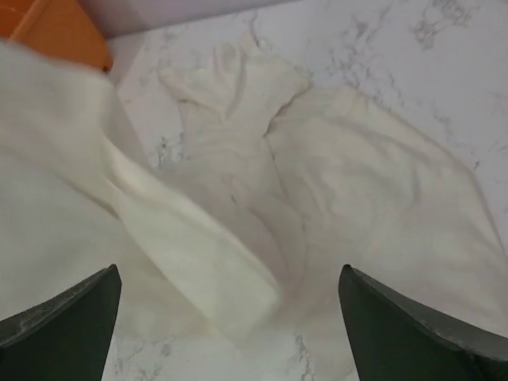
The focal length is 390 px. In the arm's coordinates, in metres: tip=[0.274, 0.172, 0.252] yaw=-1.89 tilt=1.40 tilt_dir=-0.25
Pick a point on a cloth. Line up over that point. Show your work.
Cloth: pixel (347, 186)
Where the gripper would land: (338, 374)
Offset right in the image ≈ 0.035 m
Offset up in the image ≈ 0.186 m
Image right, in the arm's axes = (cos(yaw), sin(yaw)) = (cos(-1.89), sin(-1.89)) = (-0.314, -0.949)
Image up, in the arm's axes = (-sin(yaw), cos(yaw)) = (0.949, -0.314)
Move = offset right · image right + offset up · image up = 0.035 · (-0.314, -0.949) + 0.186 · (0.949, -0.314) = (0.166, -0.092) m
New position = tip + move = (0.274, 0.172) + (0.166, -0.092) = (0.440, 0.080) m
Length of the move = √(0.166² + (-0.092)²) = 0.190 m
Lined up before moving (within 0.02 m)? 0.190 ≥ 0.02, so no
